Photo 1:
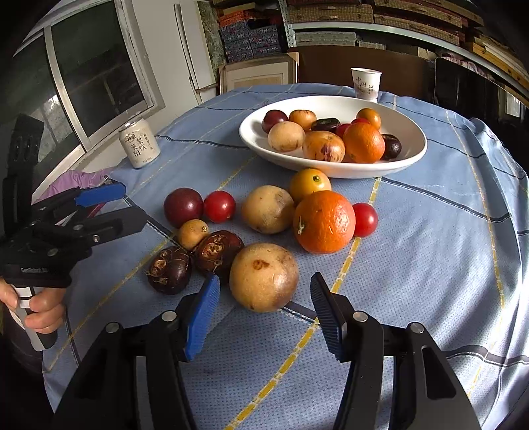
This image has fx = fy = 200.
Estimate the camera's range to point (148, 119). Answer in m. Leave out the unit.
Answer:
1.064
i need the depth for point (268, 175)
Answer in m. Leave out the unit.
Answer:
0.229
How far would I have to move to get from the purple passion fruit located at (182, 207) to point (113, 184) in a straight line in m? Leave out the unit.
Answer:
0.093
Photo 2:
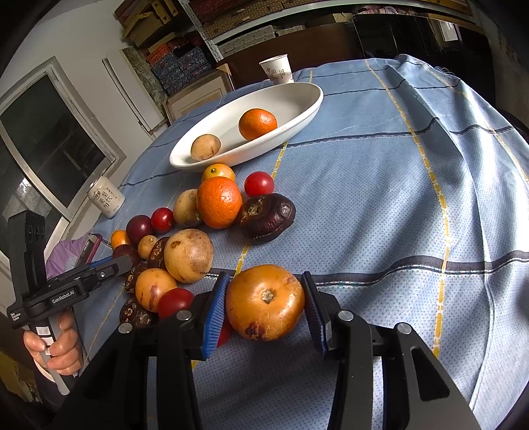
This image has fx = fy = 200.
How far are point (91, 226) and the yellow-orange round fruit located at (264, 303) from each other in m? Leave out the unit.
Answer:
1.368
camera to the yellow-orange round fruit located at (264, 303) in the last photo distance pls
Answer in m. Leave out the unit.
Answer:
0.096
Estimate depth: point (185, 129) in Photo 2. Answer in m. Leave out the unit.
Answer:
0.520
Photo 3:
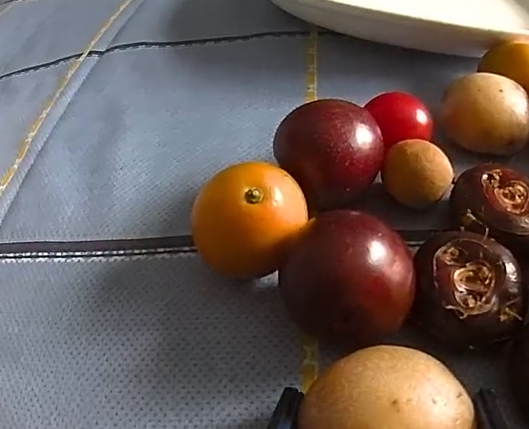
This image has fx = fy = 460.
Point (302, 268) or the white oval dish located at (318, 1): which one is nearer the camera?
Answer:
point (302, 268)
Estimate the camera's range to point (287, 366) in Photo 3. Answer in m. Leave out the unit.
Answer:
0.131
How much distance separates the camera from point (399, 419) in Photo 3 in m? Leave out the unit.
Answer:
0.088
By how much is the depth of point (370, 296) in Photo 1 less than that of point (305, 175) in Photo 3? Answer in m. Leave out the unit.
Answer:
0.033
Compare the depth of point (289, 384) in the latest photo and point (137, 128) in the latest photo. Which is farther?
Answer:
point (137, 128) in the latest photo
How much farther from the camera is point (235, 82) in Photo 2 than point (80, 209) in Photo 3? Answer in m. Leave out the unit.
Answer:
0.940
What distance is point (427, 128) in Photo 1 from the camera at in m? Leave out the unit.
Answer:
0.270
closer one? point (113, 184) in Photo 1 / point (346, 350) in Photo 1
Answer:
point (346, 350) in Photo 1
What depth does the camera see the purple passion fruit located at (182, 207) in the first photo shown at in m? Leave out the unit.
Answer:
0.174
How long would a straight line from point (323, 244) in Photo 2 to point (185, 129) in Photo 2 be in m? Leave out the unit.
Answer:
0.557
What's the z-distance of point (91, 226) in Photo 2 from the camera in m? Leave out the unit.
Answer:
0.926
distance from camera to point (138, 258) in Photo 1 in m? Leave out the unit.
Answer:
0.180
